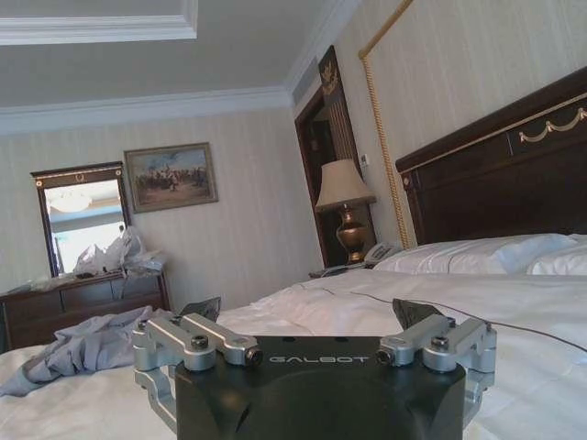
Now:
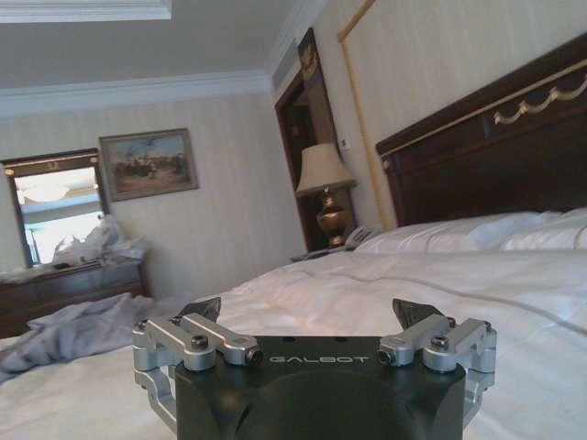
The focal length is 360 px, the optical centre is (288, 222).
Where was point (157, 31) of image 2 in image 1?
[182, 50]
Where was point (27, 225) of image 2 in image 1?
[54, 234]
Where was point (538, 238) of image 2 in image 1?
[568, 262]
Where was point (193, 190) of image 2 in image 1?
[212, 203]
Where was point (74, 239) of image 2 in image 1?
[97, 249]
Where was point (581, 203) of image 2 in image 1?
out of view
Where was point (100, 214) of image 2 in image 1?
[122, 225]
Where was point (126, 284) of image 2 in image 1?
[146, 295]
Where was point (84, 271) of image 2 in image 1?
[106, 281]
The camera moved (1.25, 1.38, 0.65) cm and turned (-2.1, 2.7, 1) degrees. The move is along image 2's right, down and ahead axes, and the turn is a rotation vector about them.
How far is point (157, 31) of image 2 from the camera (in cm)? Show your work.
In image 1: (182, 50)
Lens distortion: small
With the camera's turn undone = (182, 50) rotated by (2.1, -2.7, -1) degrees = (158, 33)
Disparity in y = 33 − 31 = 2 px, too small to triangulate
Depth by eye ≈ 276.6 cm
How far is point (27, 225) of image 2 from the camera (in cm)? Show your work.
In image 1: (54, 234)
Lens distortion: small
With the camera's turn undone = (54, 234) rotated by (2.1, -2.7, -1) degrees = (29, 225)
Disparity in x = 29 − 27 = 2 px, too small to triangulate
Depth by eye ≈ 305.1 cm
